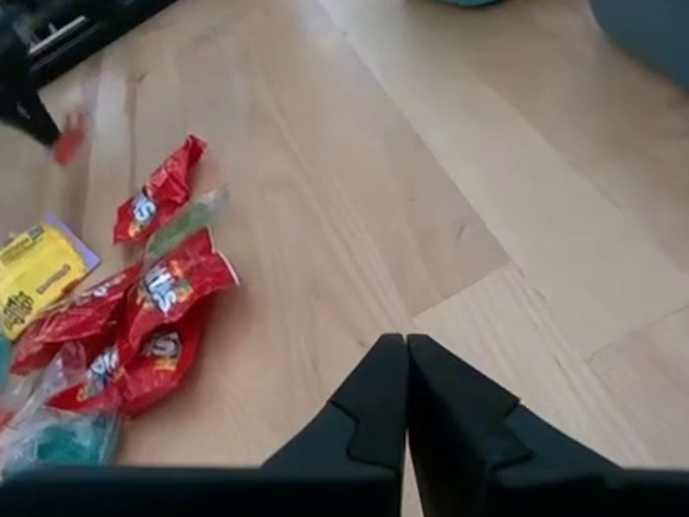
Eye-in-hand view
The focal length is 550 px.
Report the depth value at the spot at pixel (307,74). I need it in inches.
About 15.6 inches.
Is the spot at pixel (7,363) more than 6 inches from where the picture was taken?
Yes.
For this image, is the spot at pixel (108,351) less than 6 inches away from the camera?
No.
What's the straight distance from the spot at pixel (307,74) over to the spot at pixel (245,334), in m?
Around 0.217 metres, point to point.
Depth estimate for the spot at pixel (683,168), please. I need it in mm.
Roughly 213 millimetres.
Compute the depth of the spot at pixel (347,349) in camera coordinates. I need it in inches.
About 9.1 inches from the camera.
